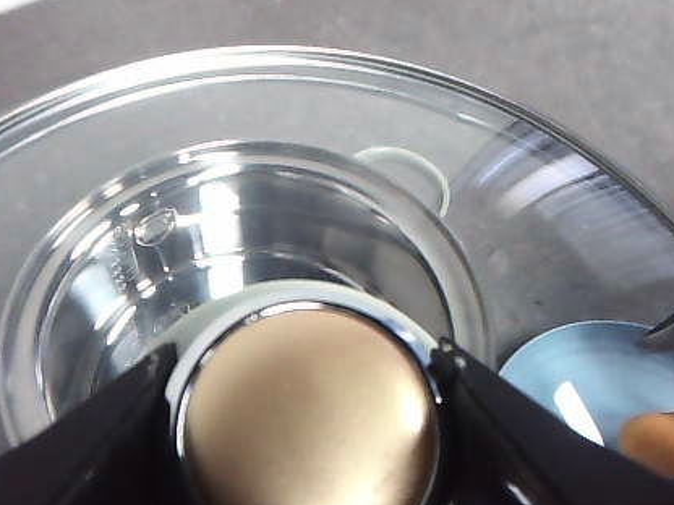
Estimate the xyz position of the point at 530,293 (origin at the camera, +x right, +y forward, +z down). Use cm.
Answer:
(14.1, 54.7, 3.0)

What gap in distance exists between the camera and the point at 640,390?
50.0 centimetres

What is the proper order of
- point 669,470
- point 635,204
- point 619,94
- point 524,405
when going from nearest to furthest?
point 524,405
point 635,204
point 669,470
point 619,94

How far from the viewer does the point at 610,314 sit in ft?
1.772

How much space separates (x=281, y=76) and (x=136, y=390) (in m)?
0.140

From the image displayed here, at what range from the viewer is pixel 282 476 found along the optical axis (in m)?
0.104

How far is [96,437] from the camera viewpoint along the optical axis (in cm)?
9.4

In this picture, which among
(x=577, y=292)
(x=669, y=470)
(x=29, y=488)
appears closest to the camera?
(x=29, y=488)

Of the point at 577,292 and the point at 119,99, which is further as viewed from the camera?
the point at 577,292

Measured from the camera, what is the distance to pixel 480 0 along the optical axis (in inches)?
29.46

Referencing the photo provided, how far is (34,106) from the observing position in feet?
0.689

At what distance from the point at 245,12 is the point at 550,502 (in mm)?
698

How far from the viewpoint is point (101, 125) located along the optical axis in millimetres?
232

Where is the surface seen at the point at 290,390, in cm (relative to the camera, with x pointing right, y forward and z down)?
(-0.7, 10.9, 2.0)

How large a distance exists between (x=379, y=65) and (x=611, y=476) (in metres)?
0.163

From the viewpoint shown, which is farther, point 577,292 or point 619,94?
point 619,94

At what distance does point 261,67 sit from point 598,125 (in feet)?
1.647

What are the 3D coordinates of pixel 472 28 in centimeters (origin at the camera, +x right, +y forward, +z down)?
(13.3, 72.1, -22.1)

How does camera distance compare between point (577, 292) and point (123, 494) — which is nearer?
point (123, 494)

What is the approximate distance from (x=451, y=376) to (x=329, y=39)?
62.6 cm

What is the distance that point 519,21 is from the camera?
0.732 m

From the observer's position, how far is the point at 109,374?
0.213m

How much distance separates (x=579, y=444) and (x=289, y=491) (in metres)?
0.039
